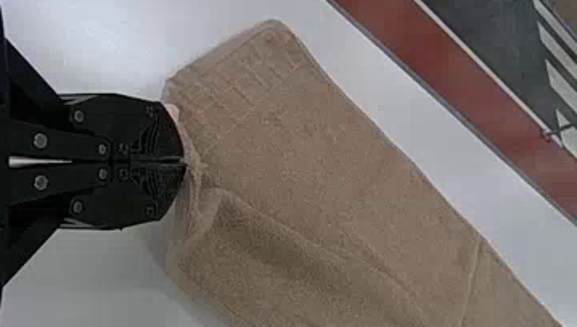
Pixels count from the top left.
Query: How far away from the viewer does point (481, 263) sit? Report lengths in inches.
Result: 17.9 inches
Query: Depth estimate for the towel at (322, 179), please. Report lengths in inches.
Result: 14.6 inches
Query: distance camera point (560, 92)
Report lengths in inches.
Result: 151.2 inches
